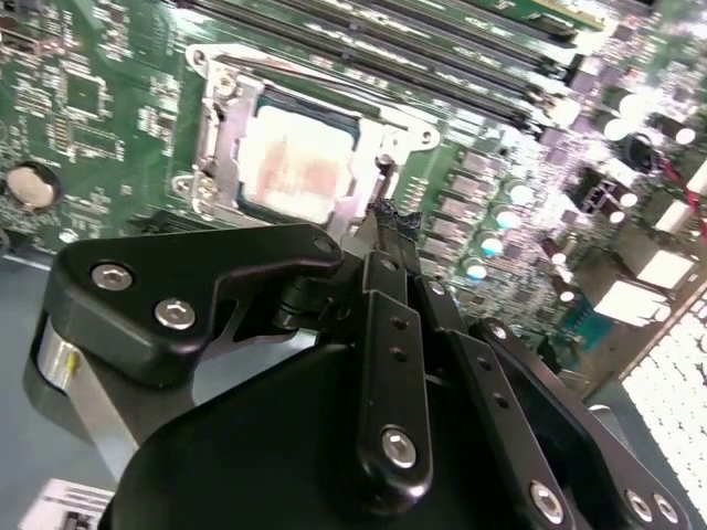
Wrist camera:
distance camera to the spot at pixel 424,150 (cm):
18
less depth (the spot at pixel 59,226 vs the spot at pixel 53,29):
spot at pixel 53,29
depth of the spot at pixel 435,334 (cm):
10
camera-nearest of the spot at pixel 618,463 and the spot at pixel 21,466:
spot at pixel 618,463
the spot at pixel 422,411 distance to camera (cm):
7
